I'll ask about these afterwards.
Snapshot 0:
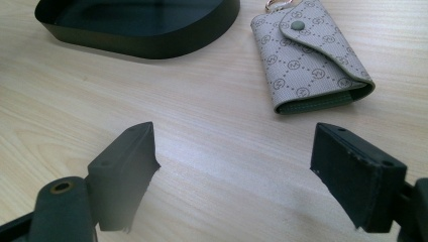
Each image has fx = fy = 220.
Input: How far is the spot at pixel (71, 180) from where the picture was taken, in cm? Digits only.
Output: 6.3
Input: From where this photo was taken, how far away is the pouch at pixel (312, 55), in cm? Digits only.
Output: 15.9
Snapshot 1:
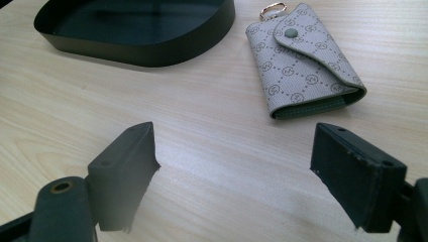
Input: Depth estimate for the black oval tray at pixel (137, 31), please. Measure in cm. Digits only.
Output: 28.0
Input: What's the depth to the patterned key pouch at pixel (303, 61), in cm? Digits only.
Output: 16.5
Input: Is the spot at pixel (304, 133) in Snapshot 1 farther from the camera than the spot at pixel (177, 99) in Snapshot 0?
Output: No
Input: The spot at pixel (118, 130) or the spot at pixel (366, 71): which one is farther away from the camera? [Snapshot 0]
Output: spot at pixel (118, 130)
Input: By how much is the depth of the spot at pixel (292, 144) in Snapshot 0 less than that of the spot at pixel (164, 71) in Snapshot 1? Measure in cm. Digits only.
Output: 7.6
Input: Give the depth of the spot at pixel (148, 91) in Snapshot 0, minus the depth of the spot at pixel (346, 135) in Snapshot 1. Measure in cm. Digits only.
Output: 12.6
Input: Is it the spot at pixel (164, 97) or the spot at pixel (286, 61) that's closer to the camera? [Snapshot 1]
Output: spot at pixel (286, 61)
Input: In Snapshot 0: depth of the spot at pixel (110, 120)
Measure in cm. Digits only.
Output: 19.9
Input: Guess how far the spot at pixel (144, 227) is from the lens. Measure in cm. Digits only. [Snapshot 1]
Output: 14.6
